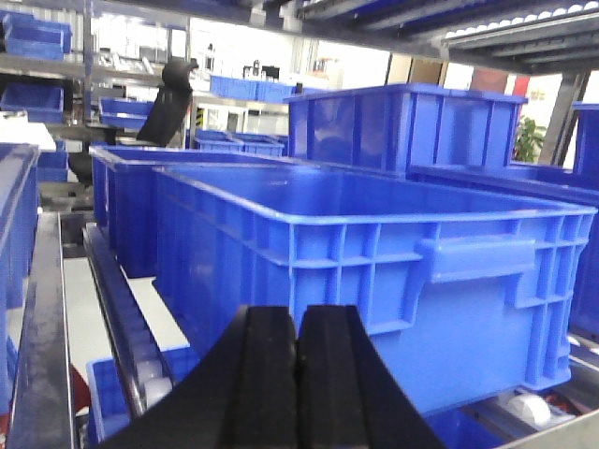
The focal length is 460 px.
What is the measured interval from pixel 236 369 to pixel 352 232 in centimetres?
21.5

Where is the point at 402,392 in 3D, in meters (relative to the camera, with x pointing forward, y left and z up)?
(0.087, -0.021, -0.035)

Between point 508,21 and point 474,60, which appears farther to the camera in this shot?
point 474,60

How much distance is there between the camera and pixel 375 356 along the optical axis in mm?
99

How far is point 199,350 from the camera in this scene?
0.447 metres

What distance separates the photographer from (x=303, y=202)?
74.4 centimetres

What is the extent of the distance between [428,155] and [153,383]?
0.677 metres

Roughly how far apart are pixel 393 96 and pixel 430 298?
0.585m

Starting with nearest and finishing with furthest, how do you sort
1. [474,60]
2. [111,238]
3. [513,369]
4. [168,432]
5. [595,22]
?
[168,432] → [513,369] → [111,238] → [595,22] → [474,60]

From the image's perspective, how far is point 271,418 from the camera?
3.04 inches

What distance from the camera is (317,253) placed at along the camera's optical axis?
11.55 inches

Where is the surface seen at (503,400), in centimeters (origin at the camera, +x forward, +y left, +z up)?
(49.5, -22.6, -20.9)

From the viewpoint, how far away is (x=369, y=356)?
96 millimetres

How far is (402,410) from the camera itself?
0.258 feet

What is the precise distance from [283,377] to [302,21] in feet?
3.720

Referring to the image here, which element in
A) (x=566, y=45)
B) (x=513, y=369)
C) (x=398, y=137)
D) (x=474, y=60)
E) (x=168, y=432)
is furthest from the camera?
(x=474, y=60)

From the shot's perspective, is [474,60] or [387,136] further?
[474,60]

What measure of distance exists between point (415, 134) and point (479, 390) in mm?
565

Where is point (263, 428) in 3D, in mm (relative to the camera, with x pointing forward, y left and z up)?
(75, 4, -36)

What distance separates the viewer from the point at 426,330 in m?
0.353

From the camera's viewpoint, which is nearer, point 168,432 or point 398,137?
point 168,432

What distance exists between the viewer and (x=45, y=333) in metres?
0.422

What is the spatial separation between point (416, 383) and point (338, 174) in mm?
446
